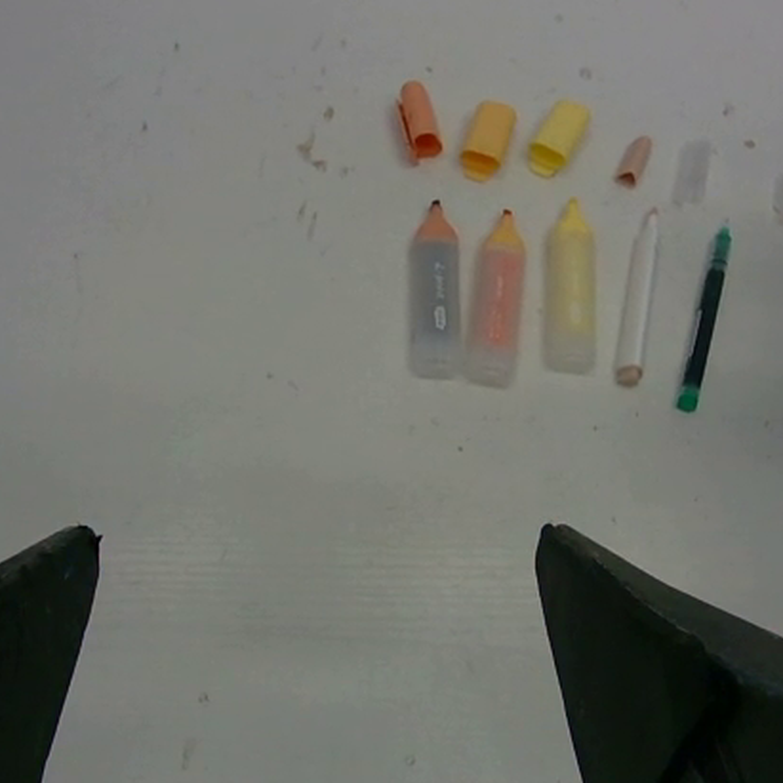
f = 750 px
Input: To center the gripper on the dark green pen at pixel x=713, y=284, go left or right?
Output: right
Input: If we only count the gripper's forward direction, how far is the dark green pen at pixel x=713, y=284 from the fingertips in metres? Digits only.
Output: 0.239
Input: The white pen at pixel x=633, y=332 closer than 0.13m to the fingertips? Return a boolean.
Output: false
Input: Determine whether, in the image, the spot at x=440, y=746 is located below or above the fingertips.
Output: below
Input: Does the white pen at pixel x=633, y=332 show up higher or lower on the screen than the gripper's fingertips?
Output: higher
